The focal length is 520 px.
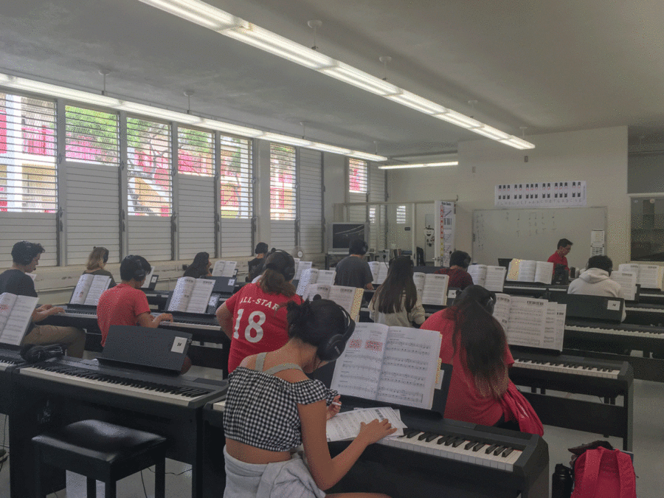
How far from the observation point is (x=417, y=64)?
595cm

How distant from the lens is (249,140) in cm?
981

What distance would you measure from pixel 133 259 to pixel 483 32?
3733 mm

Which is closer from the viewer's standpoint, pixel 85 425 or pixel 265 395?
pixel 265 395

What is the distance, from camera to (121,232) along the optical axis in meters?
7.78

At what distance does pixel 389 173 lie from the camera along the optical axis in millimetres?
14016

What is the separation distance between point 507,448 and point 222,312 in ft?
6.31

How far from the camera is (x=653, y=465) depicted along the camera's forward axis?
3.28 m

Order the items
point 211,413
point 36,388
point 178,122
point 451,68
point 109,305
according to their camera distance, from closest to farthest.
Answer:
point 211,413 → point 36,388 → point 109,305 → point 451,68 → point 178,122

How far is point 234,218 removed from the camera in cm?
959

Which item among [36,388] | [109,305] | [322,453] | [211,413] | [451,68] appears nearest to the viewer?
[322,453]

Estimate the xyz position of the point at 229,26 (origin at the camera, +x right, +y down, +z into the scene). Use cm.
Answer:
(-71, -154, 363)

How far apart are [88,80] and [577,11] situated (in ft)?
18.1

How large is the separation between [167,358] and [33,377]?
737mm

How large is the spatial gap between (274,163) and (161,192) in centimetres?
266

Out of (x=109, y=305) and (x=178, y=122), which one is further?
(x=178, y=122)

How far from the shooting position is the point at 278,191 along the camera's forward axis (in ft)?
34.3

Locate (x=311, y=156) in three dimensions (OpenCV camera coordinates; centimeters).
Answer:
(-43, -197, 1119)

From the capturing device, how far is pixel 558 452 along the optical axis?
3.46 metres

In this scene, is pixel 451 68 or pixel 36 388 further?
pixel 451 68

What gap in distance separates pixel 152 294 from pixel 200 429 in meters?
4.46

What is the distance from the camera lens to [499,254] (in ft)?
34.7

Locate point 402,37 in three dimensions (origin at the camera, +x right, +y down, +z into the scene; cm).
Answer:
(68, -205, 508)
